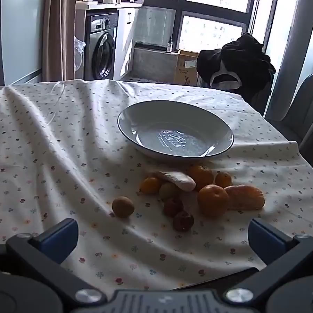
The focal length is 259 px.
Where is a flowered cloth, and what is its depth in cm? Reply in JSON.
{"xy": [35, 149], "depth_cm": 39.4}
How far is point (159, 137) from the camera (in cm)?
47.6
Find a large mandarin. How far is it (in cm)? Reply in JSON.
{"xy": [212, 200], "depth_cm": 32.1}
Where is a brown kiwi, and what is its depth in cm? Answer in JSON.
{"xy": [123, 207], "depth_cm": 30.7}
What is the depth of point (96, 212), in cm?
30.6
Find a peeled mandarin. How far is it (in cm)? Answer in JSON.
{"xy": [245, 197], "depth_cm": 35.6}
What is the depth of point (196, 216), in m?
0.336
